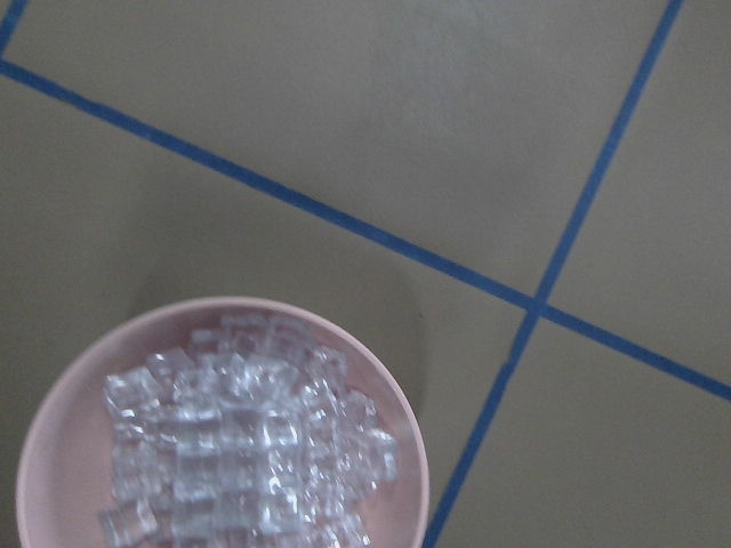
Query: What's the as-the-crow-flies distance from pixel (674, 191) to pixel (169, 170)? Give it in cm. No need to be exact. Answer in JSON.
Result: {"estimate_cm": 35}
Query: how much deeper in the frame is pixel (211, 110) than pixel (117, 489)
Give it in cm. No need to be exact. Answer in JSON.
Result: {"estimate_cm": 5}
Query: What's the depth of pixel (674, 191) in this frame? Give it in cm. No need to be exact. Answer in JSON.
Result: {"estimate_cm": 38}
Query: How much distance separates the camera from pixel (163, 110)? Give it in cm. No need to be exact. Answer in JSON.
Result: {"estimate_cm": 36}
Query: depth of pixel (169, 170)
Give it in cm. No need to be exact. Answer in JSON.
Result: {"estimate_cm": 36}
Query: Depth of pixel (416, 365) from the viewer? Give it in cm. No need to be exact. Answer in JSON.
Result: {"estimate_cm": 37}
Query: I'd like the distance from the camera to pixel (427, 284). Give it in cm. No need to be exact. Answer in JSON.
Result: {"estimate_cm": 37}
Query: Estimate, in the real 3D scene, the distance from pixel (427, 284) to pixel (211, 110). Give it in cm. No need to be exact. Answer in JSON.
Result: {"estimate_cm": 19}
